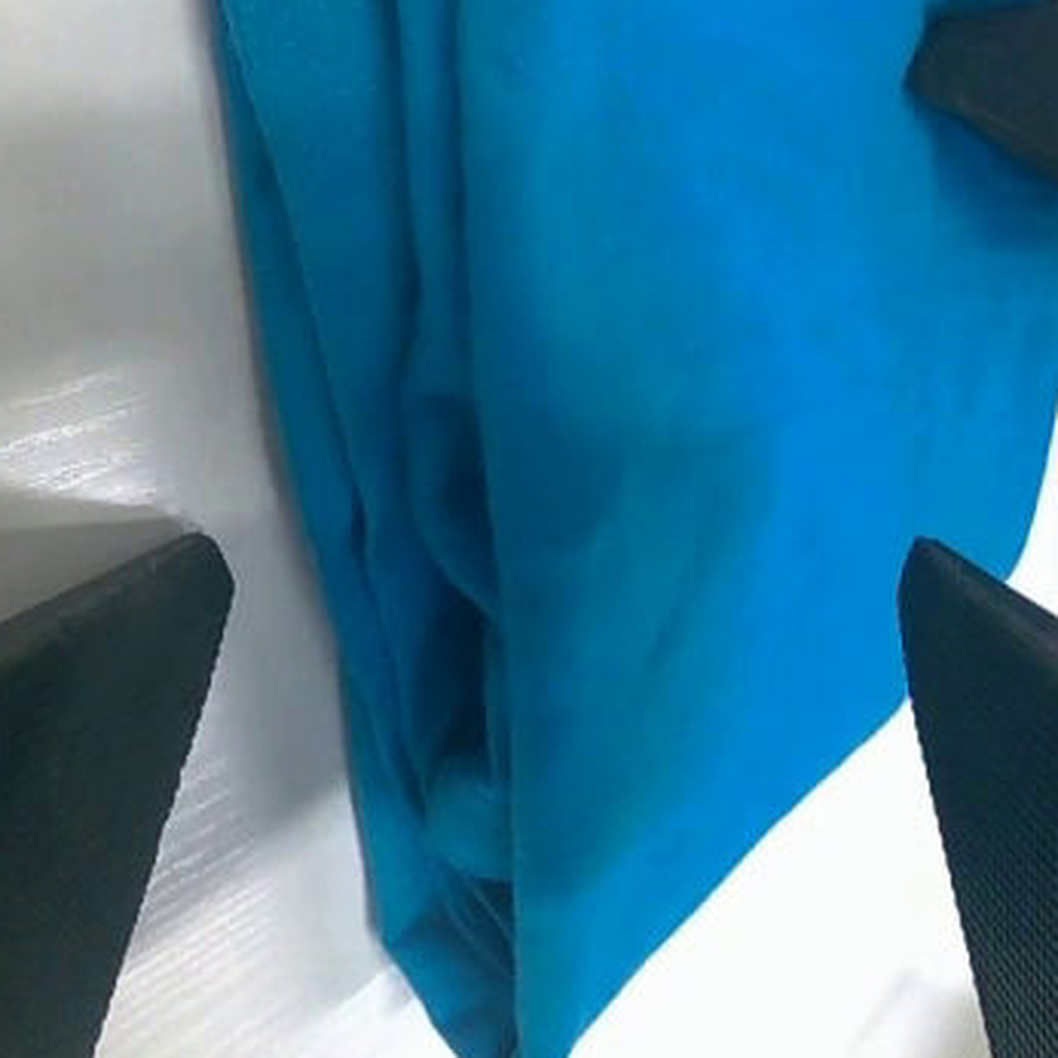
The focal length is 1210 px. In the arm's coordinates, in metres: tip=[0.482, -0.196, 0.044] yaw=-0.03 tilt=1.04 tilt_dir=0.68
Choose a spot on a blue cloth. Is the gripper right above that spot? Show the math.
Blue cloth: pixel (652, 322)
Going straight down, the gripper lands at: (547, 558)
Error right in the picture ≈ 0.022 m
Error up in the picture ≈ 0.027 m
Picture right, in the arm's axes = (cos(yaw), sin(yaw)) = (cos(-0.03), sin(-0.03)) = (1.000, -0.030)
Picture up, in the arm's axes = (-sin(yaw), cos(yaw)) = (0.030, 1.000)
Move = error right × picture right + error up × picture up = 0.022 × (1.000, -0.030) + 0.027 × (0.030, 1.000) = (0.023, 0.026) m
New position = tip + move = (0.482, -0.196) + (0.023, 0.026) = (0.505, -0.170) m
Distance to move = √(0.023² + 0.026²) = 0.035 m
Lined up (within 0.02 m)? 0.035 ≥ 0.02, so no
